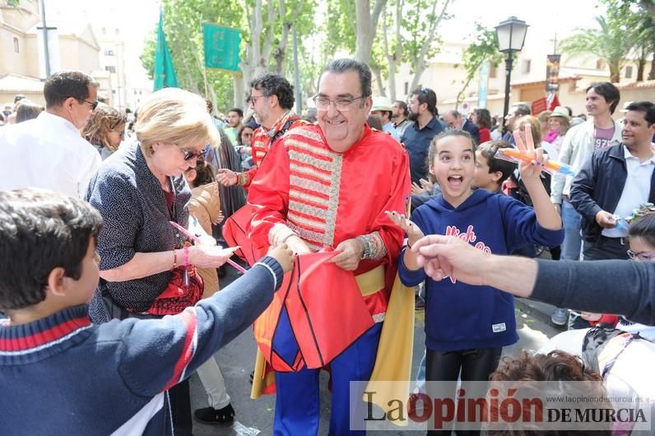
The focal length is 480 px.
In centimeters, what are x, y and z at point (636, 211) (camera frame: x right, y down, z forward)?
(215, -5, 333)

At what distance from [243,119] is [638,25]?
22.3 metres

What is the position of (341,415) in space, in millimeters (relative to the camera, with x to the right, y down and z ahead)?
(70, 963, 2324)

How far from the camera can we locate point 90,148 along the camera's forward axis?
10.9ft

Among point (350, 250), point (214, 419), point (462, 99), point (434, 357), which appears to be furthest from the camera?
point (462, 99)

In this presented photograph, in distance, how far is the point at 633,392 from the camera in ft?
5.81

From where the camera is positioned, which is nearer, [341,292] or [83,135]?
[341,292]

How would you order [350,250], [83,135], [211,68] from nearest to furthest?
[350,250] → [83,135] → [211,68]

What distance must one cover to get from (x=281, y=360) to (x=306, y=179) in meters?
0.90

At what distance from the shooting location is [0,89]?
2973cm

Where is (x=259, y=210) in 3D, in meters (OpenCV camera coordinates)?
(-0.35, -0.04, 2.48)

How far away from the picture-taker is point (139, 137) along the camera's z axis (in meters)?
2.13

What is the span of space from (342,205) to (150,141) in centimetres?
95

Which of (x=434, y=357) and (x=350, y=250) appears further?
(x=434, y=357)

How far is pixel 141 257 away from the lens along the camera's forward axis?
2086 mm

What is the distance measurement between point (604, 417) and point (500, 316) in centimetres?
98

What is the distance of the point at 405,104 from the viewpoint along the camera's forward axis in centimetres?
859

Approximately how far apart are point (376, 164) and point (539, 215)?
79 centimetres

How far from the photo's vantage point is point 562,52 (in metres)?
32.9

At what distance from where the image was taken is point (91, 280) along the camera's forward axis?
4.36 feet

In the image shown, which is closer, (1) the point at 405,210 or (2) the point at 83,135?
(1) the point at 405,210

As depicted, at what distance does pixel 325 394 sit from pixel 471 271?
2.39 m

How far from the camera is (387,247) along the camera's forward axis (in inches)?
91.2
